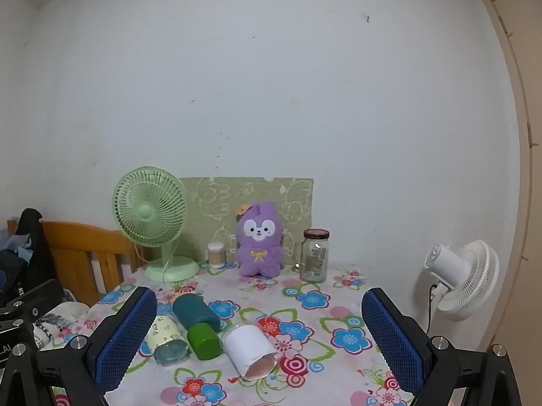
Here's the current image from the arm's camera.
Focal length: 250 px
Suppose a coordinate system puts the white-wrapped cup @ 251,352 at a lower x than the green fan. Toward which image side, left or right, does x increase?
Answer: Left
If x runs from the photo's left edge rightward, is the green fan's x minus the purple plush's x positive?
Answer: No
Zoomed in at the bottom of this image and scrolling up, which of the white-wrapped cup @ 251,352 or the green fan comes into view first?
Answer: The white-wrapped cup
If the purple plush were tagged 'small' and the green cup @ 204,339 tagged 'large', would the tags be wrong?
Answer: Yes
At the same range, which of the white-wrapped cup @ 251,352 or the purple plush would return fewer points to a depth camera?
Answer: The white-wrapped cup
